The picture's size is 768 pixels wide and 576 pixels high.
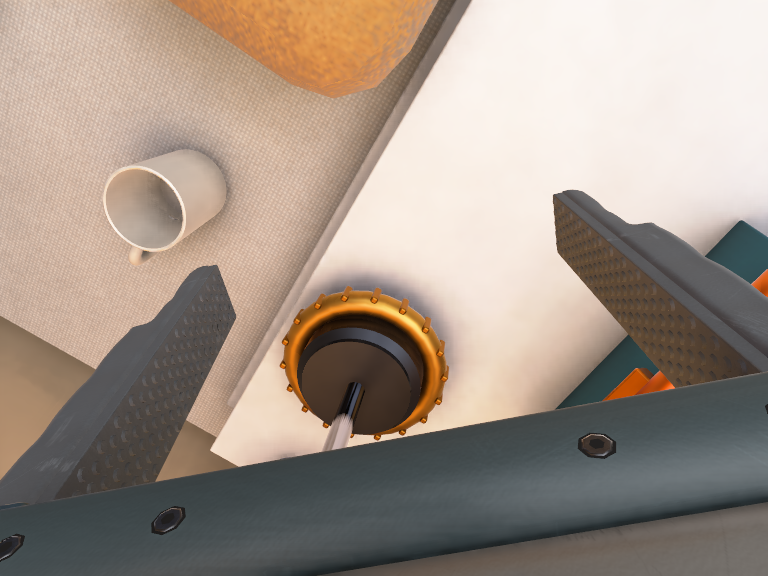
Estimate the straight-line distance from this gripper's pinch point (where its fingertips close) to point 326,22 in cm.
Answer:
18.4

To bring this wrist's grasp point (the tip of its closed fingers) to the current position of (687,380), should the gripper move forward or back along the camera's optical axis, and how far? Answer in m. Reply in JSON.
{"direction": "back", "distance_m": 0.089}

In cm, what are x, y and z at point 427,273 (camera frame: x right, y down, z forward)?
(3.7, -1.2, 45.2)

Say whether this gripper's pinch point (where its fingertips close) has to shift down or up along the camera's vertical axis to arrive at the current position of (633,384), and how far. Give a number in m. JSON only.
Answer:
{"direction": "down", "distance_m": 0.071}

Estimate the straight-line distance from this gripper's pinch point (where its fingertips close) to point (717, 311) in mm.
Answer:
120

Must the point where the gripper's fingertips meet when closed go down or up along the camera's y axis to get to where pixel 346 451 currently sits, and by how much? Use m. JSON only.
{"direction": "down", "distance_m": 0.036}

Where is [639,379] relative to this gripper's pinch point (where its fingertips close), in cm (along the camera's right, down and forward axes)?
(15.4, 6.7, 11.9)

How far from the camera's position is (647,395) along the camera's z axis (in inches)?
2.99

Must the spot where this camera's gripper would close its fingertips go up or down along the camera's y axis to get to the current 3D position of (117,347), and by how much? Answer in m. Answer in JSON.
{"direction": "down", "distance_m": 0.029}

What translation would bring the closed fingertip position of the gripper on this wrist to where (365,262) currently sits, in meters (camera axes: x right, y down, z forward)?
(-0.017, -0.010, 0.249)

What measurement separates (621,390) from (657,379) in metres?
0.025

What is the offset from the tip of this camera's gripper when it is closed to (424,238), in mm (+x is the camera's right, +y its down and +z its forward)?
(32, -29, 232)

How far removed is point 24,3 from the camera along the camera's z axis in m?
0.492

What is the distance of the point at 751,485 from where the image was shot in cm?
6.0

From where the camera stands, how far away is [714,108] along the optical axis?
36.8 cm

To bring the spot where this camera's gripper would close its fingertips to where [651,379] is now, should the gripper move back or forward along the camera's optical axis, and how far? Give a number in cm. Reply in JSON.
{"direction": "forward", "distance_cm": 11.3}

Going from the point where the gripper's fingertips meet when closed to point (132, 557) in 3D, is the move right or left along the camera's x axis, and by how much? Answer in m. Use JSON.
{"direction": "left", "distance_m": 0.034}

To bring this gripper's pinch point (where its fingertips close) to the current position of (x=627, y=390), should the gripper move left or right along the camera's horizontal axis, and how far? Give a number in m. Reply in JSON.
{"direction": "right", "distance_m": 0.149}
